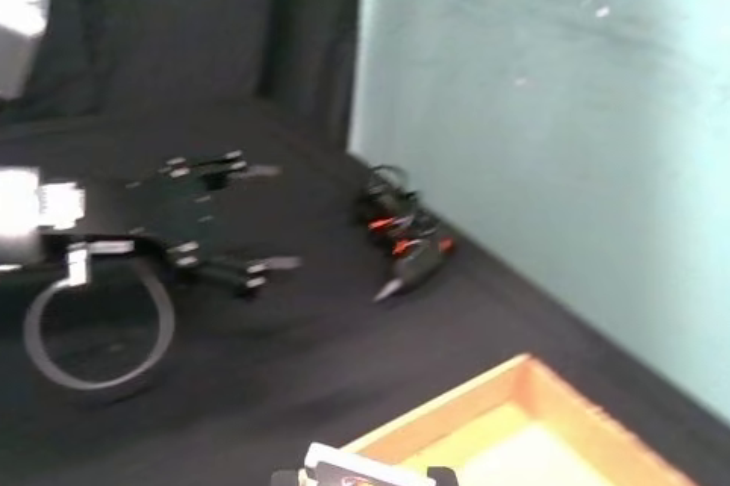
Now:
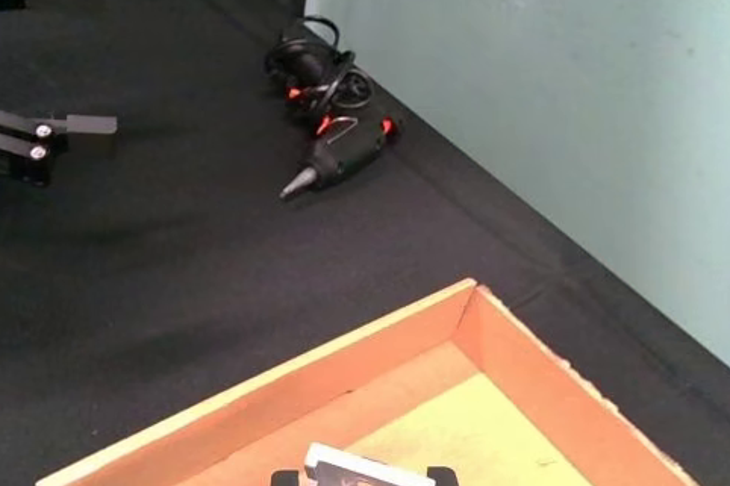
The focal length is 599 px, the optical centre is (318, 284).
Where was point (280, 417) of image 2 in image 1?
[403, 451]
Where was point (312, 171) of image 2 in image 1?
[398, 282]
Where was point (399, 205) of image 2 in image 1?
[460, 304]
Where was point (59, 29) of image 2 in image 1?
hidden
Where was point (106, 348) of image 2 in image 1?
[275, 410]
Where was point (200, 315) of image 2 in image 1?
[333, 386]
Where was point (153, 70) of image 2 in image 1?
[265, 209]
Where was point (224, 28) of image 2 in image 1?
[310, 172]
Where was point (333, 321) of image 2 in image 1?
[425, 389]
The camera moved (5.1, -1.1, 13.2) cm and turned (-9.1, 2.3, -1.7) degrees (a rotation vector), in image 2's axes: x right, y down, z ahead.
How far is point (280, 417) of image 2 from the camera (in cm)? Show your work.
In image 1: (403, 451)
Lens distortion: small
With the camera's turn undone = (403, 451) rotated by (9.1, -2.3, 1.7) degrees = (373, 353)
Disparity in x = 373 − 280 = 93 px
Pixels from centre = 373 − 318 = 55 px
Depth = (focal length × move right − pixels from centre × move ahead) ÷ disparity = (599 × 5.1 − 55 × 13.2) ÷ 93 = (3054.9 − 726) ÷ 93 = 2328.9 ÷ 93 = 25.0 cm
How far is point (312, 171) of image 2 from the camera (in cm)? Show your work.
In image 1: (398, 282)
Lens distortion: small
With the camera's turn undone = (398, 282) rotated by (9.1, -2.3, 1.7) degrees = (376, 188)
Disparity in x = 376 − 312 = 64 px
Pixels from centre = 376 − 318 = 58 px
Depth = (focal length × move right − pixels from centre × move ahead) ÷ disparity = (599 × 5.1 − 58 × 13.2) ÷ 64 = (3054.9 − 765.6) ÷ 64 = 2289.3 ÷ 64 = 35.8 cm
